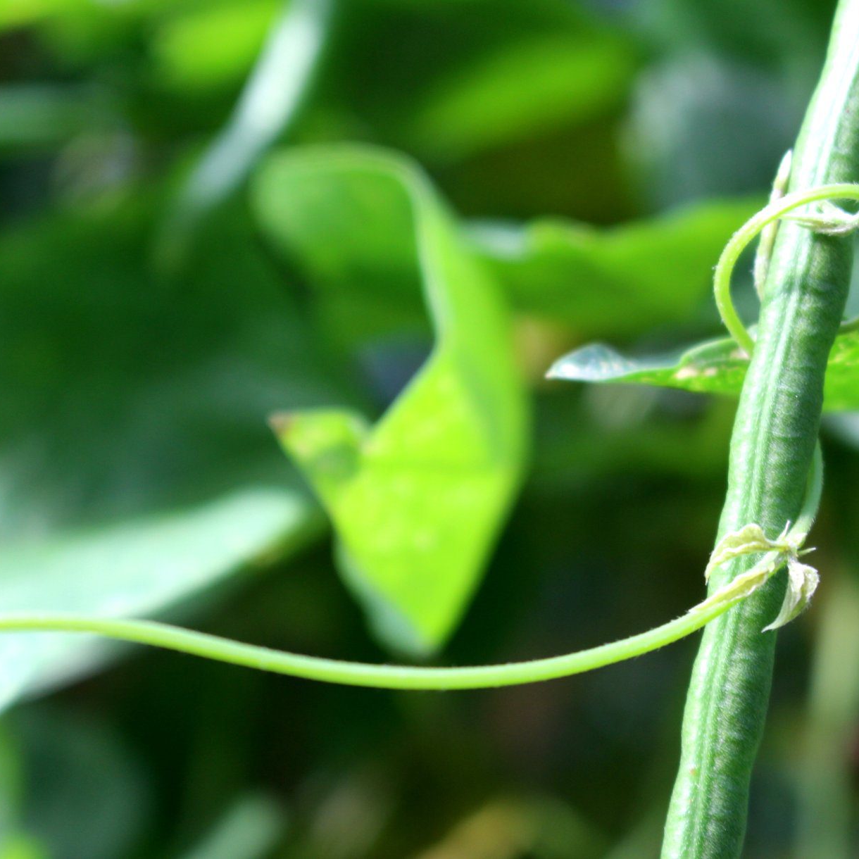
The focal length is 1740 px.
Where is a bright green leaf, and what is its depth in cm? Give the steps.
Position in the image: (431, 430)
Edge pixels: (389, 156), (436, 647)
Size in the image = sqrt((436 - 389)^2 + (647 - 156)^2) = 493 px
Actual size ≈ 6.5 cm
Distance = focal length * actual size / size in the image = 1740 * 6.5 / 493 = 22.9 cm
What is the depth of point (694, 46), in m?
0.308
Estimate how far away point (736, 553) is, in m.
0.141
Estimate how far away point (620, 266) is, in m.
0.250
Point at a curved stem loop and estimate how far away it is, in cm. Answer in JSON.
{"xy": [819, 224], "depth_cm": 14.8}
